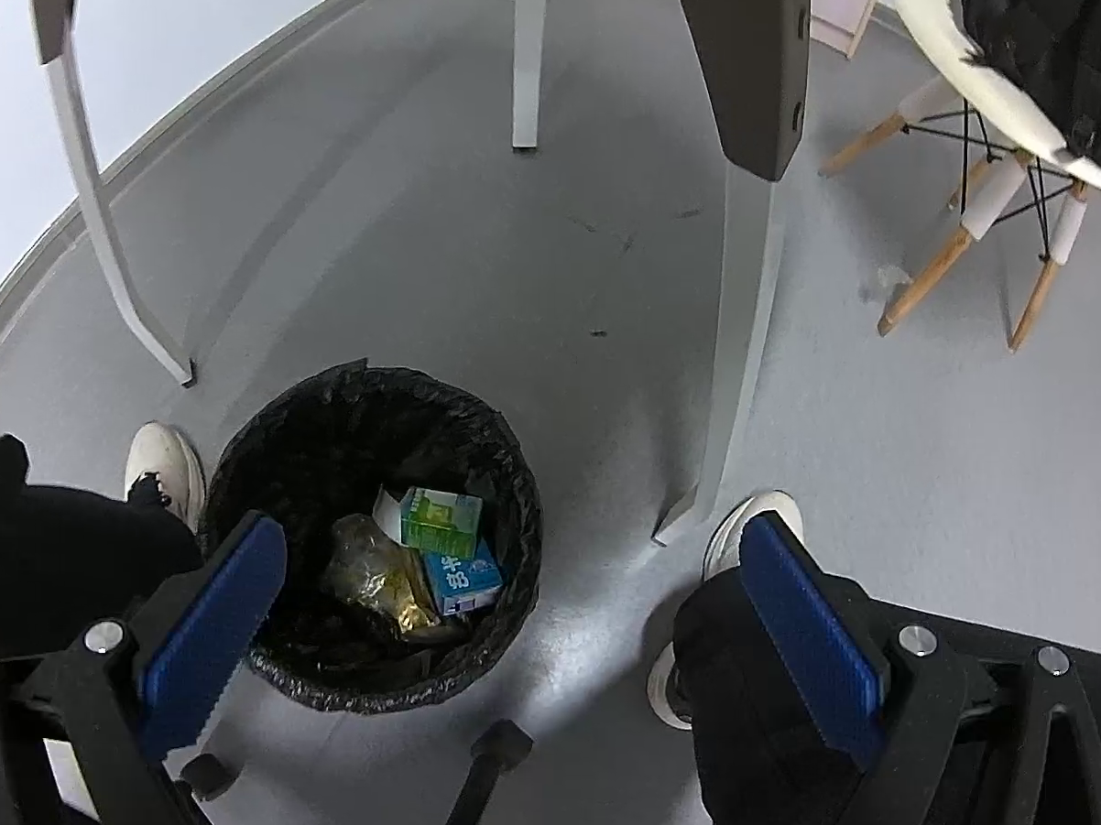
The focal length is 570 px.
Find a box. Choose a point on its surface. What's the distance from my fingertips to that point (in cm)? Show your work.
Where the fingertips would meet: pixel (522, 521), depth ~ 12.9 cm
Box: pixel (440, 521), depth ~ 52.1 cm
Forward = object depth - fingertip depth = 52.1 - 12.9 = 39.2 cm
Right of the fingertips ~ -7.5 cm
Down from the fingertips ~ 11.2 cm
Distance = sqrt(forward**2 + right**2 + down**2) = sqrt(39.2**2 + (-7.5)**2 + 11.2**2) = 41.5 cm
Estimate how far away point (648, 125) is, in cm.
97.9
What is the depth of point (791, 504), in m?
0.584
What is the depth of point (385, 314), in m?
0.767
